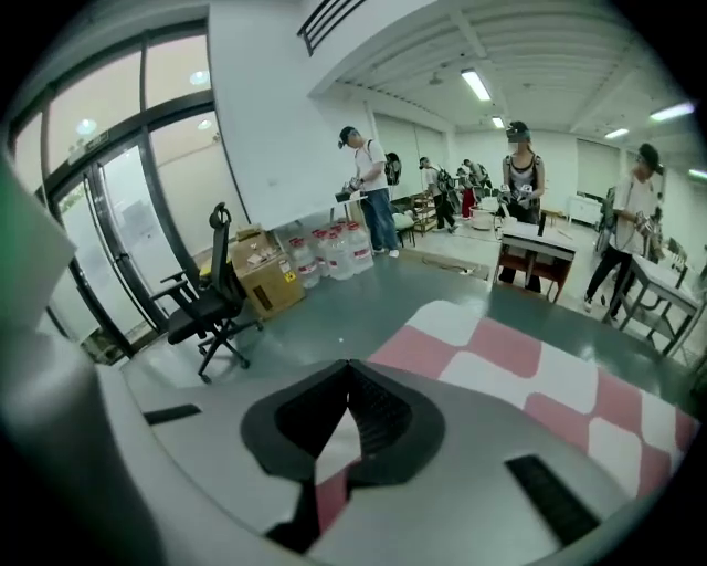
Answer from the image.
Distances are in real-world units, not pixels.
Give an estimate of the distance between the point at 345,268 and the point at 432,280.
Approximately 0.89 m
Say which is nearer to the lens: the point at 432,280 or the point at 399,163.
The point at 432,280
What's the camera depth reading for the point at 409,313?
Approximately 1.21 m
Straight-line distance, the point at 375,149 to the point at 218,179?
Approximately 1.95 m
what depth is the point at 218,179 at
Approximately 1.59 m
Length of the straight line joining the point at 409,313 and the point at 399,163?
Approximately 1.85 m
